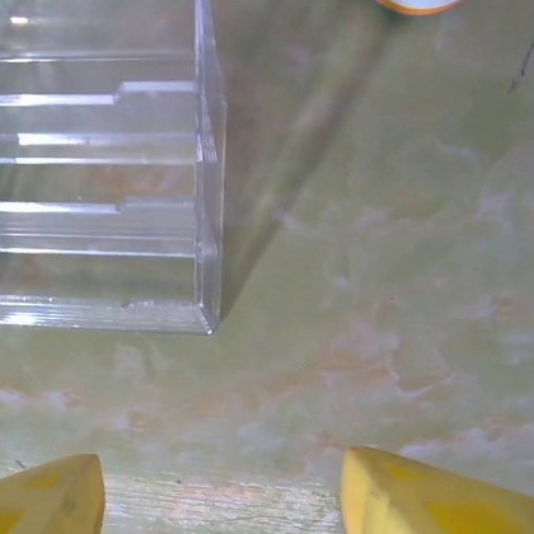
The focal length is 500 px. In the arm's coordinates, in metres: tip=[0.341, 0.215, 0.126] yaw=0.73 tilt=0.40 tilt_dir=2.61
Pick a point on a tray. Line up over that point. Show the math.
Tray: at (45, 154)
Going straight down, the gripper lands at: (254, 354)
Offset right in the picture ≈ -0.085 m
Offset up in the picture ≈ 0.085 m
Picture right, in the arm's axes = (cos(yaw), sin(yaw)) = (cos(0.73), sin(0.73)) = (0.745, 0.667)
Picture up, in the arm's axes = (-sin(yaw), cos(yaw)) = (-0.667, 0.745)
Move = offset right × picture right + offset up × picture up = -0.085 × (0.745, 0.667) + 0.085 × (-0.667, 0.745) = (-0.120, 0.007) m
Target = tip + move = (0.341, 0.215) + (-0.120, 0.007) = (0.221, 0.222) m
Length of the move = √((-0.120)² + 0.007²) = 0.120 m
Lined up before the move (within 0.02 m)? 0.120 ≥ 0.02, so no
